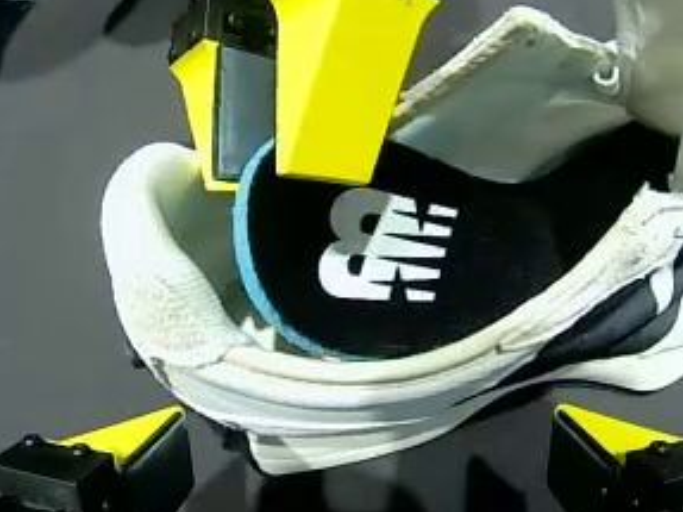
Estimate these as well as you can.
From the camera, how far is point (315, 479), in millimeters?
roughly 178 millimeters
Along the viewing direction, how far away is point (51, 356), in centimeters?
roughly 21.2 centimeters
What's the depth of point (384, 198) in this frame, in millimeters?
roughly 139 millimeters
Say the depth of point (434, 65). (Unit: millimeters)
roughly 272 millimeters
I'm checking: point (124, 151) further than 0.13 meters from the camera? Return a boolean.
true
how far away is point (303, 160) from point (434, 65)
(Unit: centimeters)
roughly 21.0 centimeters
